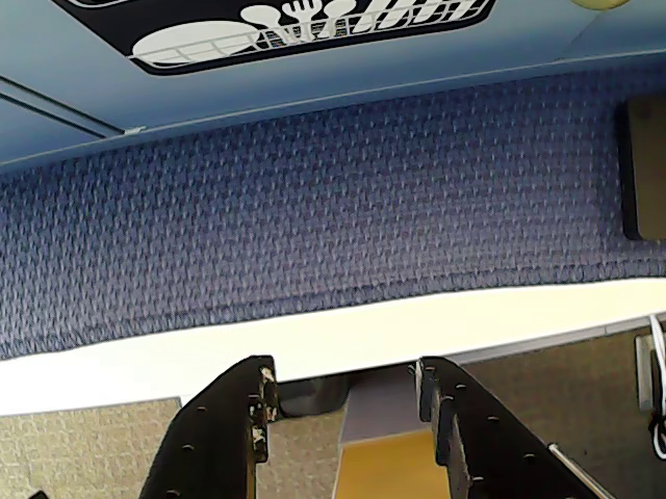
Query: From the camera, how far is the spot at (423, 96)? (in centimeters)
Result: approximately 34.9 cm
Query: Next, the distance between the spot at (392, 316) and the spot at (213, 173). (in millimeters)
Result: approximately 121 mm
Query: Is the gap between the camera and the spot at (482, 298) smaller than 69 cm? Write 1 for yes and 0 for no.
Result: 1
